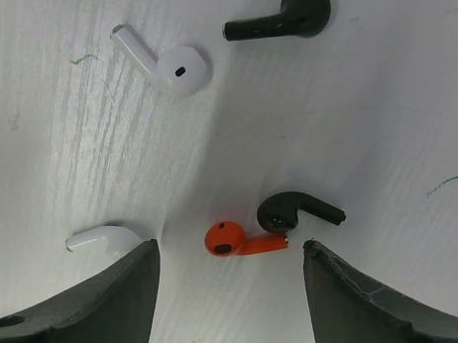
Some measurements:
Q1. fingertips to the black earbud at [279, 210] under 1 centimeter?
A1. No.

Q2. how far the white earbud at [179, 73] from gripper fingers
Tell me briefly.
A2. The Euclidean distance from the gripper fingertips to the white earbud at [179, 73] is 6.6 centimeters.

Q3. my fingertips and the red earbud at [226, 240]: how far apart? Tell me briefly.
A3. From the end effector fingertips to the red earbud at [226, 240] it is 0.6 centimeters.

